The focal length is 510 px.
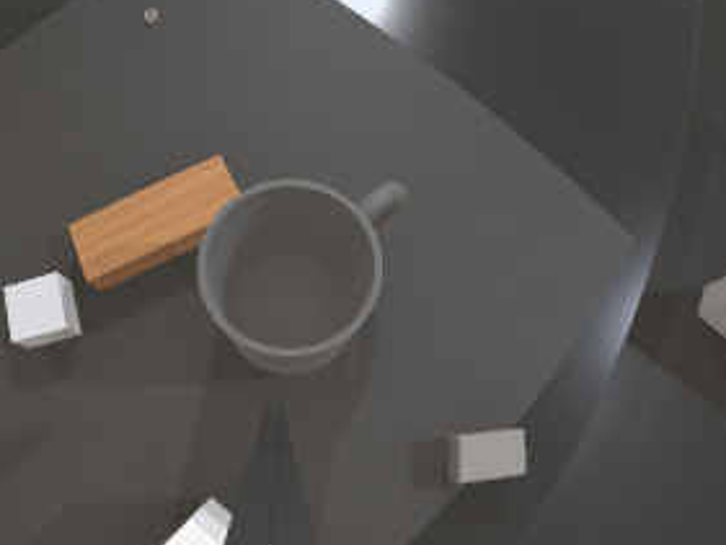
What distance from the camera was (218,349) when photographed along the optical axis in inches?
10.58

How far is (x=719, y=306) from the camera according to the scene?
1.130m

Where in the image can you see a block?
[42, 311]

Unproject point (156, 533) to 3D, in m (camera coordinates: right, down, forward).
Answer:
(-0.102, 0.144, 0.236)

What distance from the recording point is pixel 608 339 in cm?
30.1

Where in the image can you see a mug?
(295, 269)

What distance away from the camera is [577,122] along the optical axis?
344mm

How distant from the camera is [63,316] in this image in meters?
0.239

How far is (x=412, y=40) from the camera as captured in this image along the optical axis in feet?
1.134

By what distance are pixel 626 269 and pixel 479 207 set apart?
113mm

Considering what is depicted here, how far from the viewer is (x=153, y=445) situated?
249mm

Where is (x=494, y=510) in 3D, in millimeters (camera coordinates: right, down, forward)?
(78, 134, 265)

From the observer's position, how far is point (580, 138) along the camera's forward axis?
0.340 m
